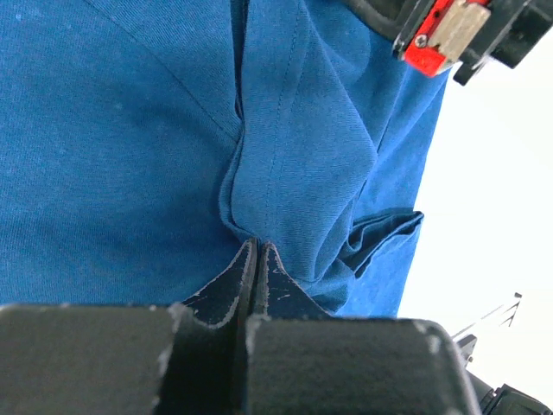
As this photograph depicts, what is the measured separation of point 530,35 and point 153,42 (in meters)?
0.12

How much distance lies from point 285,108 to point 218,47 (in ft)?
0.13

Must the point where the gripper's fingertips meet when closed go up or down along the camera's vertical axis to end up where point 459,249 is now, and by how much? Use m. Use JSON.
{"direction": "down", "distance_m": 0.028}

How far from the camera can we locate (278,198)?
161 mm

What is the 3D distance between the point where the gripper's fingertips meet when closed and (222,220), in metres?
0.03

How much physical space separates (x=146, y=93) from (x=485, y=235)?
1.413 ft

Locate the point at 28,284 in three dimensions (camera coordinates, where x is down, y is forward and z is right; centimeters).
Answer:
(2.8, 12.8, -9.4)

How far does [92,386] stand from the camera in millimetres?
29

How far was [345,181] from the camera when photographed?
167 mm

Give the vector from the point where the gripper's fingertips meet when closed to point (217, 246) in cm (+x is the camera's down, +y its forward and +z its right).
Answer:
(0.1, 2.0, -2.3)

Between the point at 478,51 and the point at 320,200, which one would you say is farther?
the point at 320,200

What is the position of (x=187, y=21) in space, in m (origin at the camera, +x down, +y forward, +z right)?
(-0.071, 0.126, -0.033)

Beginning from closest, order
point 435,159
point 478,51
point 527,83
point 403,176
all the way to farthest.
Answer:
point 478,51
point 403,176
point 435,159
point 527,83

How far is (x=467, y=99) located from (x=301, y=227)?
0.718ft

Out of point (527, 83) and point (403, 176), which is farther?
point (527, 83)

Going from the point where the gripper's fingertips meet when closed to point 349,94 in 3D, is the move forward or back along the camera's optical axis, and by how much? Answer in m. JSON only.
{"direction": "forward", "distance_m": 0.039}

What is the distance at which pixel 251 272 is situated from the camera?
0.11 meters

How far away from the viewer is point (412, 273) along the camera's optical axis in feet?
1.10

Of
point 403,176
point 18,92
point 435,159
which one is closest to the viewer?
point 18,92

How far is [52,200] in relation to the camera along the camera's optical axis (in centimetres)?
12.8

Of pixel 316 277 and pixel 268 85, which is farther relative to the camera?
pixel 316 277

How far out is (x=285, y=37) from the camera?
14.5 centimetres

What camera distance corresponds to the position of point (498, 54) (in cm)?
6.6

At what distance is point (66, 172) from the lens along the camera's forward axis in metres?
0.13

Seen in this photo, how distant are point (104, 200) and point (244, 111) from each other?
0.07m

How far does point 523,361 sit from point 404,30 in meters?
0.81

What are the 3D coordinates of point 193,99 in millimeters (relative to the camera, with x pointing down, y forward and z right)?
(-46, 140, -34)
